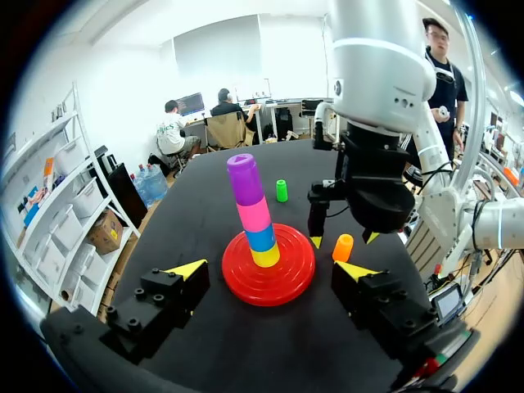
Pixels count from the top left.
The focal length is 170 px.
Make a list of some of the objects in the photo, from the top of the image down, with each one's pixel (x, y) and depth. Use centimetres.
1. computer monitor: [192, 103]; 264.7 cm
2. beige office chair: [229, 130]; 192.0 cm
3. purple plastic cup: [242, 170]; 18.2 cm
4. green plastic cylinder: [281, 185]; 42.2 cm
5. pink ring: [255, 218]; 21.5 cm
6. blue ring: [263, 241]; 24.1 cm
7. orange plastic cylinder: [341, 252]; 26.9 cm
8. red round base: [278, 284]; 24.9 cm

